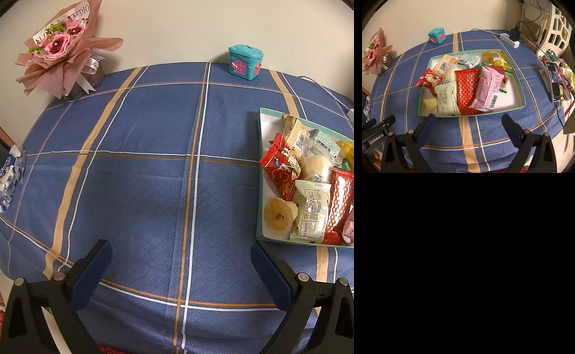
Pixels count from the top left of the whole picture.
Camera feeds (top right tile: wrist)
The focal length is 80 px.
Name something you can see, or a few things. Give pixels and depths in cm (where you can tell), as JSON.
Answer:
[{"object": "stand", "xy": [545, 80]}, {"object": "pink pack", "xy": [485, 90], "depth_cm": 16.7}, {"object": "cream pack", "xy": [447, 101], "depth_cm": 19.9}, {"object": "shallow green-rimmed tray", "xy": [519, 87], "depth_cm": 20.4}, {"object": "yellow bag", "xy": [496, 58], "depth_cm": 21.3}, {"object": "charger", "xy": [511, 38], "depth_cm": 31.1}]

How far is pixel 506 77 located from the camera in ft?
0.726

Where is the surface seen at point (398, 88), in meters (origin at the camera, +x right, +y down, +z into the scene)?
(-0.322, -0.014, 0.280)

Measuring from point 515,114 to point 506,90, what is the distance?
2.92 inches

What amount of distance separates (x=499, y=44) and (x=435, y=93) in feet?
1.217

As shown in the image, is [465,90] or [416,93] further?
[416,93]

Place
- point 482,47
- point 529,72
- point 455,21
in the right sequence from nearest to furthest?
point 529,72, point 482,47, point 455,21

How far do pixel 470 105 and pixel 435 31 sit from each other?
429 millimetres

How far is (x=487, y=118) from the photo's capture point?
0.198 m

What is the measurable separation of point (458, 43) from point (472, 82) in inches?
10.90

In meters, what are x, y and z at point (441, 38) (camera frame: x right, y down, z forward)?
(-0.152, -0.298, 0.377)

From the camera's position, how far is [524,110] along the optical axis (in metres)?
0.193

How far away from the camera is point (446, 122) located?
0.203 metres

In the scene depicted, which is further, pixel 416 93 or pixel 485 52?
pixel 485 52

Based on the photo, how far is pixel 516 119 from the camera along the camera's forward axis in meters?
0.185

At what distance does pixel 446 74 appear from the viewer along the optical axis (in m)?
0.223

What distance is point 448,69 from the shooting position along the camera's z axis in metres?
0.230

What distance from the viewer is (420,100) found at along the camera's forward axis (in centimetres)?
21.4
